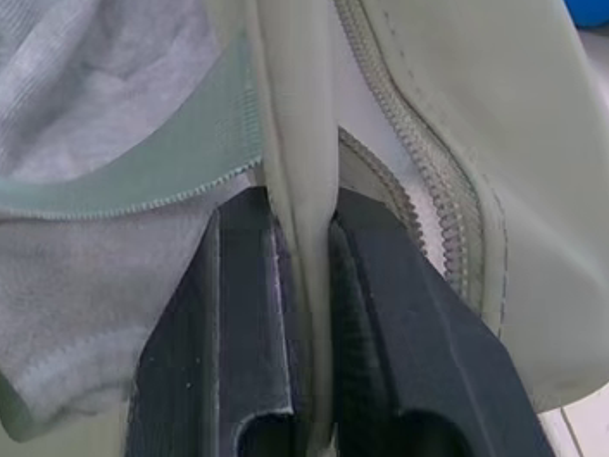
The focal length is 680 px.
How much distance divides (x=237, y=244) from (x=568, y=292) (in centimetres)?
5.5

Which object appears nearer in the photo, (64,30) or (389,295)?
(389,295)

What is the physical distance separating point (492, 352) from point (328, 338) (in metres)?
0.017

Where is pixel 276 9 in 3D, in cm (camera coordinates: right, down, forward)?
(-0.3, -2.7, 8.3)

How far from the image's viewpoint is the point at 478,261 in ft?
0.337

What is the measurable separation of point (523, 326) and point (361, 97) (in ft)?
0.141

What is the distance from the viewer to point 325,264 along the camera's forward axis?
0.078 metres

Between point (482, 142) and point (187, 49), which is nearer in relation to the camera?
point (482, 142)

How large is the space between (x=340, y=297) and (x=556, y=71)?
0.216ft

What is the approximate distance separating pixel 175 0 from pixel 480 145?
0.290 feet

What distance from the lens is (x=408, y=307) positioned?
68mm

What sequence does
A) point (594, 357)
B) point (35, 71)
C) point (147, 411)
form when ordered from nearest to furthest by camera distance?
point (147, 411)
point (594, 357)
point (35, 71)

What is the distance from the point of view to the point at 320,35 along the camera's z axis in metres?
0.084

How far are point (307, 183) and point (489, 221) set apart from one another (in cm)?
3.6

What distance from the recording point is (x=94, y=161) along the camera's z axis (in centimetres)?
15.0

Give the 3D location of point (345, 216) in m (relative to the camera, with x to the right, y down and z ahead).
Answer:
(0.005, -0.002, 0.079)

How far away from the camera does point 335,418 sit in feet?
0.245

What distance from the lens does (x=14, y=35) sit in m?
0.156

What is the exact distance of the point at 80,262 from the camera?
0.143 metres

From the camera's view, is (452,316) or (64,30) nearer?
(452,316)

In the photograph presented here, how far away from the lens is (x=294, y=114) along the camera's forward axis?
0.081 m

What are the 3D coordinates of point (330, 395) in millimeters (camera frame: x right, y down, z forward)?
(3, 18, 76)

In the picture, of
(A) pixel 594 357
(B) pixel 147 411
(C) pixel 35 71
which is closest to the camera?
(B) pixel 147 411
